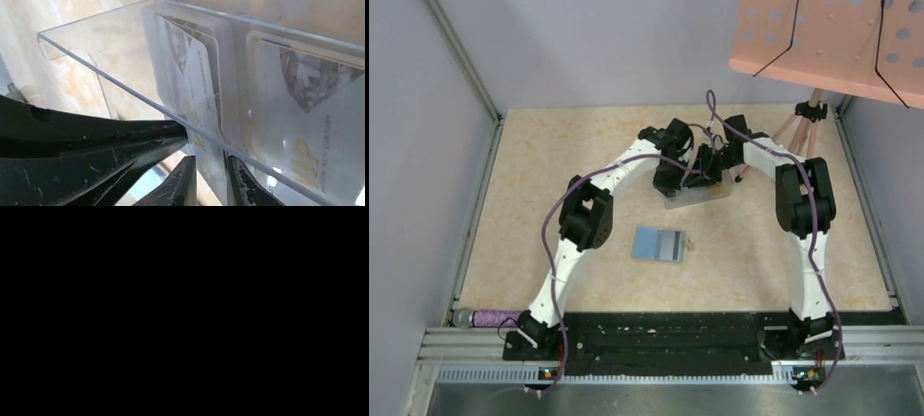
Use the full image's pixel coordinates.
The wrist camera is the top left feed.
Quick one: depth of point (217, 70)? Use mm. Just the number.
163
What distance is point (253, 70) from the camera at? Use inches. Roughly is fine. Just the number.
6
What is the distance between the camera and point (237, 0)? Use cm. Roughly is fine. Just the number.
14
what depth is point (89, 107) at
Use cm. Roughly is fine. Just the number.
38
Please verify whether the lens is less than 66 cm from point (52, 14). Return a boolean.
True
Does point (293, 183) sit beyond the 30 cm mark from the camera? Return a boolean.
False
